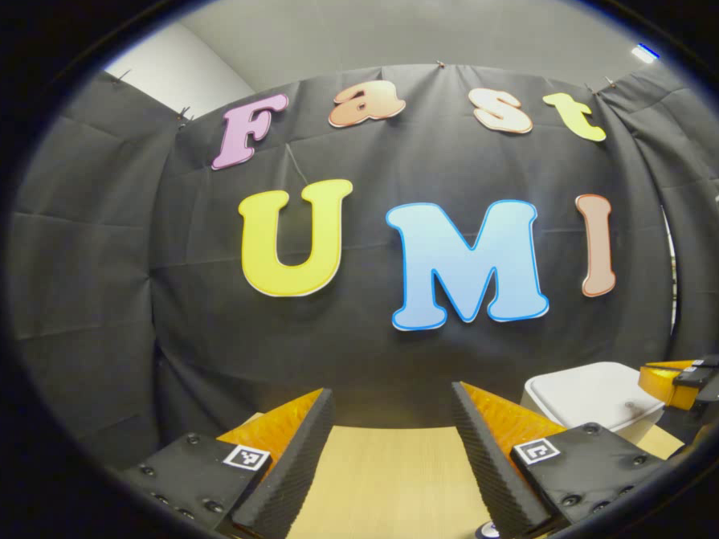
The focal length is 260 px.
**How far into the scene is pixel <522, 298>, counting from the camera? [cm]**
51.4

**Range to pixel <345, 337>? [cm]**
60.8

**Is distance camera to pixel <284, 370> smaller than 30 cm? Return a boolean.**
False

